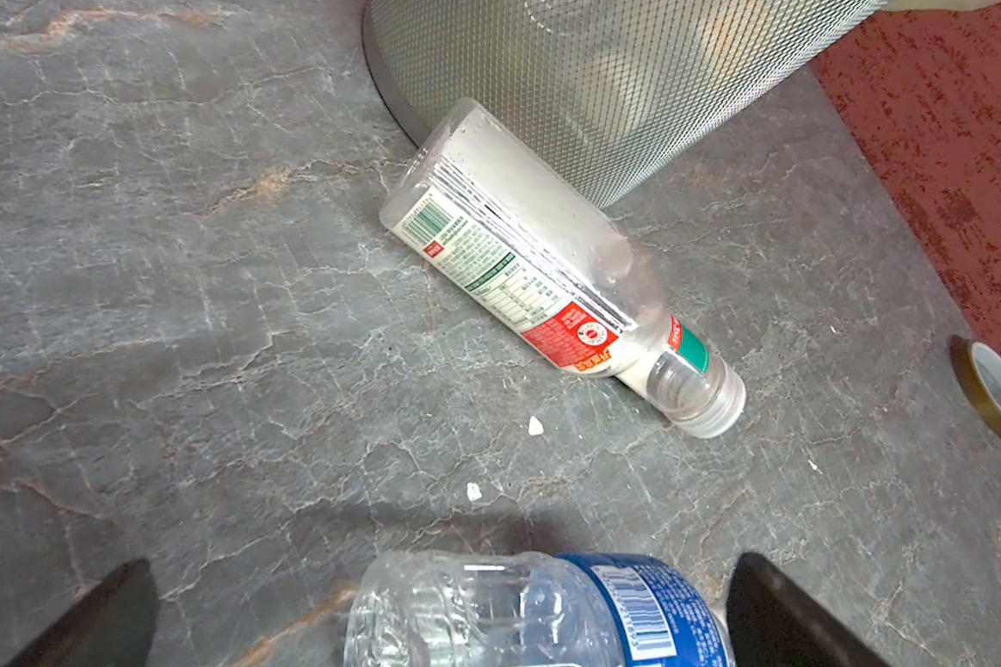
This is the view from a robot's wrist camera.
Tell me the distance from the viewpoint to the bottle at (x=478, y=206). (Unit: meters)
0.252

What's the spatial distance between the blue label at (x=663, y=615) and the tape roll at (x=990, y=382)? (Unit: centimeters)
57.6

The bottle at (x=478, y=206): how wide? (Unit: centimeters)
6.8

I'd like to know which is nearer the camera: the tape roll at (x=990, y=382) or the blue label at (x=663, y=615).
blue label

